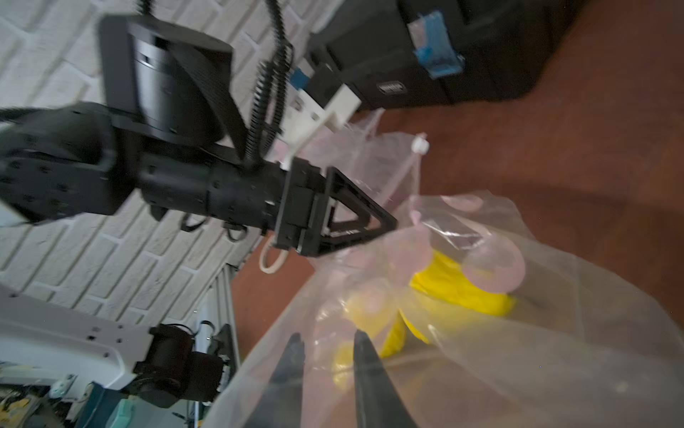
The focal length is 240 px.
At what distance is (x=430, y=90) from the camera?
353 millimetres

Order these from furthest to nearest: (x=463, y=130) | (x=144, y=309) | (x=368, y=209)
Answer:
(x=144, y=309)
(x=463, y=130)
(x=368, y=209)

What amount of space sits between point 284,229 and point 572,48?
1.197ft

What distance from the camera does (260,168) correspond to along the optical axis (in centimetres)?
17.9

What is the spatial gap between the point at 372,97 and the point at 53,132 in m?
0.438

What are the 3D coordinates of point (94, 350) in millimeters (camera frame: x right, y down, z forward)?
(-309, 170, 313)

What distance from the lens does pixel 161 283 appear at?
62.8 cm

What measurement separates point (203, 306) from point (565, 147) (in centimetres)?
75.6

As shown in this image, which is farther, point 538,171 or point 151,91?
point 538,171

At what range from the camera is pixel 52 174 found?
0.146 m

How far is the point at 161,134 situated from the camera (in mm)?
146

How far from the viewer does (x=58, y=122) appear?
0.463 feet

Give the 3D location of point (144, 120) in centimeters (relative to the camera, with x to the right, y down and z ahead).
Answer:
(-11.1, -5.0, 14.2)

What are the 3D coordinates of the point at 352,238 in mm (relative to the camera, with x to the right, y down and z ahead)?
(18, 22, 205)

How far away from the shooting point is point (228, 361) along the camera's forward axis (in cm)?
42.7

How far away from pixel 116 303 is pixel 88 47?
0.539 meters

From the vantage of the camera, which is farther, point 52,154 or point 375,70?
point 375,70

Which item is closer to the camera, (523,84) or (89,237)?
(523,84)

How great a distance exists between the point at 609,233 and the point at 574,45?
21.7 centimetres

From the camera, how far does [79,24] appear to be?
1.498ft

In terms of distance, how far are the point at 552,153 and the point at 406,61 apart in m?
0.202

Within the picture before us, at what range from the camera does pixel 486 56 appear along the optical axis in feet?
0.842

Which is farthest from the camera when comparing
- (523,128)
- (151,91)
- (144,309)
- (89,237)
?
(144,309)
